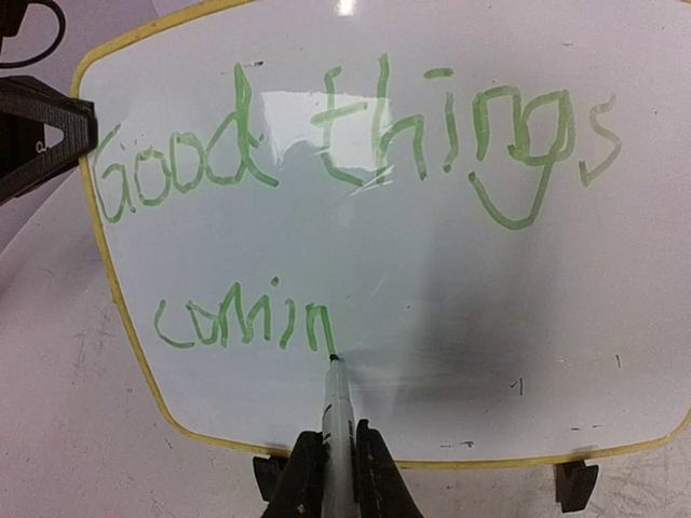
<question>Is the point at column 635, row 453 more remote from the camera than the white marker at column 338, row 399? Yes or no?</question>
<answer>yes</answer>
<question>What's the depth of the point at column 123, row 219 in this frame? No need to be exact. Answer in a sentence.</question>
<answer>The distance from the camera to the point at column 123, row 219 is 15 cm.</answer>
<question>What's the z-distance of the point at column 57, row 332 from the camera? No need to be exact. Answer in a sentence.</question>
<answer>In this image, the depth of the point at column 57, row 332 is roughly 30 cm.</answer>
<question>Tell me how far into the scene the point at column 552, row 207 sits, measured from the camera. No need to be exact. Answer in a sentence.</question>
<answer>In this image, the depth of the point at column 552, row 207 is roughly 11 cm.</answer>
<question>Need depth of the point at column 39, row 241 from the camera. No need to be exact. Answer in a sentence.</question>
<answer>The point at column 39, row 241 sits 42 cm from the camera.</answer>
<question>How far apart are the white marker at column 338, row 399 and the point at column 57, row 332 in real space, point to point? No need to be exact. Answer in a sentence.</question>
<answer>Measured point to point, the white marker at column 338, row 399 and the point at column 57, row 332 are 34 cm apart.</answer>
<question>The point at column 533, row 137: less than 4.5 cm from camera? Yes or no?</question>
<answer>no</answer>
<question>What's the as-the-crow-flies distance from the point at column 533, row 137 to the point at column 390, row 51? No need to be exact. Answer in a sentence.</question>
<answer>As the crow flies, the point at column 533, row 137 to the point at column 390, row 51 is 5 cm.</answer>
